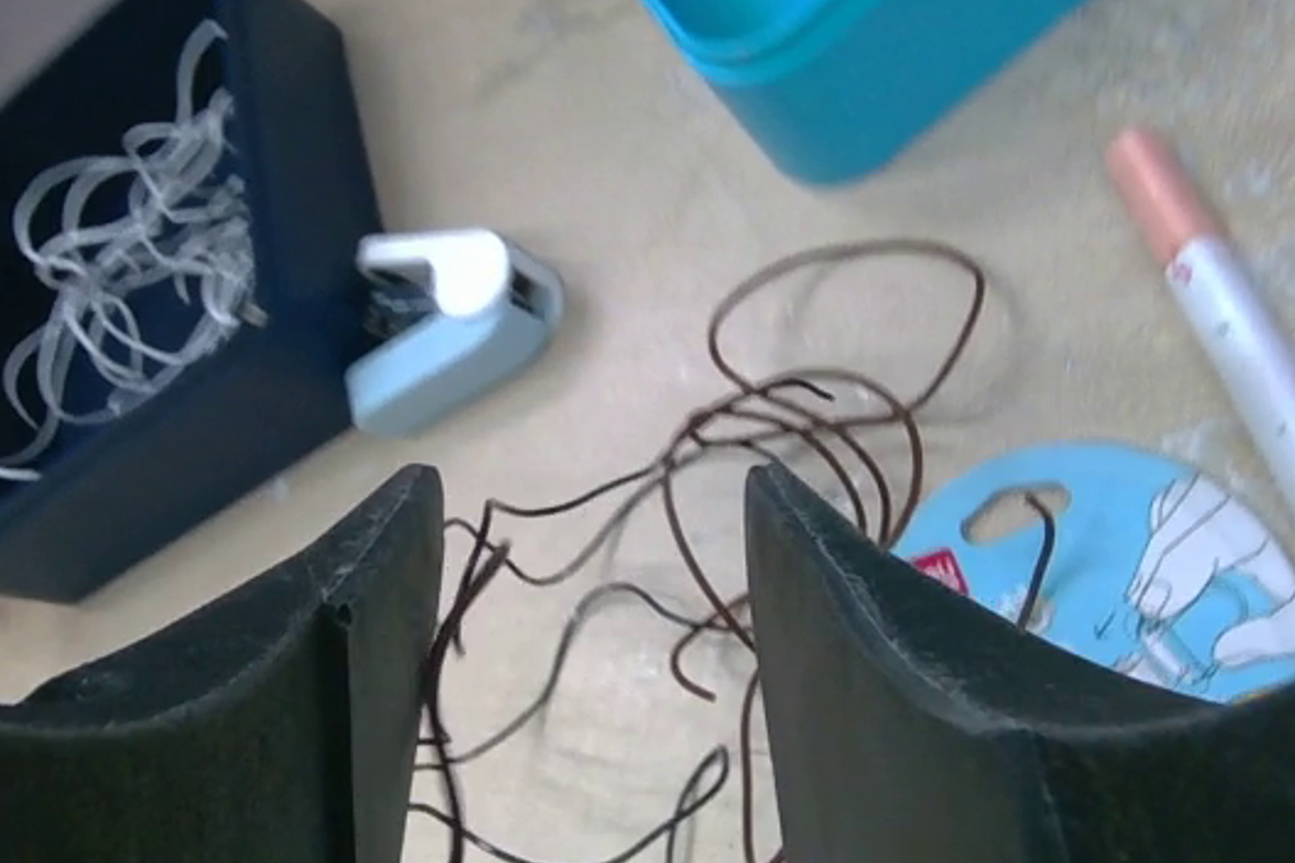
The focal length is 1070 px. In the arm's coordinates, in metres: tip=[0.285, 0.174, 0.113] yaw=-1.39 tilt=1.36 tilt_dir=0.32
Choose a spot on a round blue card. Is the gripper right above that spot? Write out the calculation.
Round blue card: at (1139, 545)
Going straight down, the gripper lands at: (862, 616)
Offset right in the image ~ 0.057 m
Offset up in the image ~ 0.007 m
Image right, in the arm's axes = (cos(yaw), sin(yaw)) = (cos(-1.39), sin(-1.39)) = (0.180, -0.984)
Image up, in the arm's axes = (-sin(yaw), cos(yaw)) = (0.984, 0.180)
Move = offset right * image right + offset up * image up = 0.057 * (0.180, -0.984) + 0.007 * (0.984, 0.180) = (0.017, -0.055) m
Goal = tip + move = (0.285, 0.174) + (0.017, -0.055) = (0.302, 0.119) m
Length of the move = sqrt(0.017**2 + (-0.055)**2) = 0.058 m
Lined up (within 0.02 m)? 0.058 >= 0.02, so no
